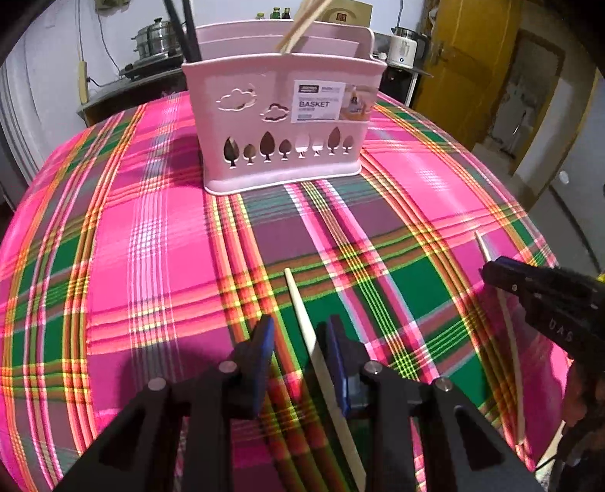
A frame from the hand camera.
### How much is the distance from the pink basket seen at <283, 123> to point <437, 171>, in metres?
Around 0.194 metres, point to point.

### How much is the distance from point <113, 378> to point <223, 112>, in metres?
Around 0.182 metres, point to point.

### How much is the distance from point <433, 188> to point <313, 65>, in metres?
Around 0.170 metres, point to point.

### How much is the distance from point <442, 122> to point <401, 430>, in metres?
Around 1.829 metres, point to point.

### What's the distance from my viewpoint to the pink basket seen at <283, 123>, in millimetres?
The camera is 156 millimetres from the pink basket seen at <283, 123>.

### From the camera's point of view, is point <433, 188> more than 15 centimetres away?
Yep.

